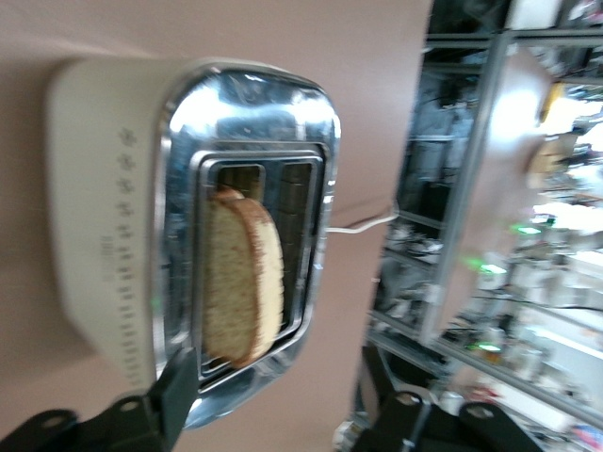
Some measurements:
**Question:** between the toaster @ <95, 217> and the bread @ <244, 278> which is further from camera
A. the toaster
B. the bread
**Answer:** A.

**Question:** In the real world, how long is the bread @ <244, 278>?
**Answer:** 4 inches.

**Question:** The bread @ <244, 278> and the toaster @ <95, 217>: distance?
A. 10 inches
B. 4 inches
**Answer:** B.

